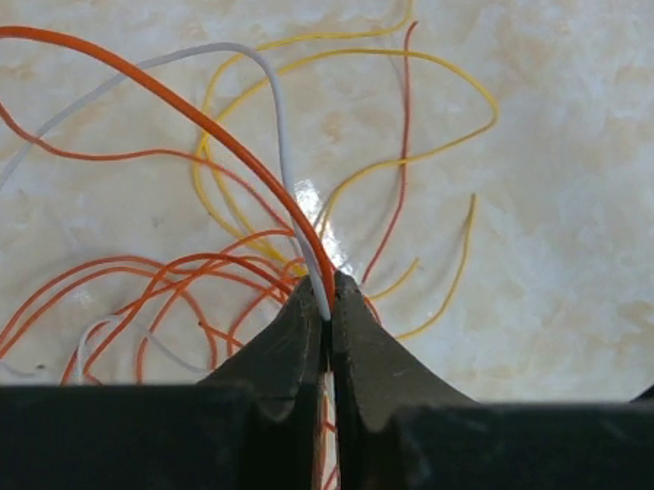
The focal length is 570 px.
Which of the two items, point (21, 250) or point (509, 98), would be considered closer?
point (21, 250)

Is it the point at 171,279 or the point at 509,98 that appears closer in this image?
the point at 171,279

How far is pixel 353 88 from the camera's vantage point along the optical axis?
0.932ft

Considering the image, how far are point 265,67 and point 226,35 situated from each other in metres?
0.02

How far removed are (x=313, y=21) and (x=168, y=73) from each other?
0.256ft

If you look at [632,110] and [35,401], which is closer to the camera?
[35,401]

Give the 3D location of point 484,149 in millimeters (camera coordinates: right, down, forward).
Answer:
(86, -52, 309)

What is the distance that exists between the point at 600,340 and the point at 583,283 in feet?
0.11

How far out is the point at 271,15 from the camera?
27.1cm

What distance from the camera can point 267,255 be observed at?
0.864 ft

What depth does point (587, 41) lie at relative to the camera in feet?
1.11

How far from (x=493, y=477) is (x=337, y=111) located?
0.26 m

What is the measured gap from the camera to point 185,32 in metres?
0.26

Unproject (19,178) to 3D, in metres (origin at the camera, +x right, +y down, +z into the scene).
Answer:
(-0.126, -0.027, 0.230)

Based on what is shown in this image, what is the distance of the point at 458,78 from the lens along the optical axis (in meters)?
0.31

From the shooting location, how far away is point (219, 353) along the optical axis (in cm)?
25.4

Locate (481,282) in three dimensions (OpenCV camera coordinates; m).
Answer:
(0.081, 0.019, 0.302)

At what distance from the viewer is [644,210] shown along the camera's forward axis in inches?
13.62

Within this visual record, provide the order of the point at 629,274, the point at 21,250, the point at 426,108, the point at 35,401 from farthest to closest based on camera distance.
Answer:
the point at 629,274
the point at 426,108
the point at 21,250
the point at 35,401

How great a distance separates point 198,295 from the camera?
25.2 cm

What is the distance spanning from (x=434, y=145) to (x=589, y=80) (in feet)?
0.39

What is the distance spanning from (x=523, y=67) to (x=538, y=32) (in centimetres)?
2.6

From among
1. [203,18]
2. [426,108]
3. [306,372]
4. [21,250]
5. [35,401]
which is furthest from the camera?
[426,108]
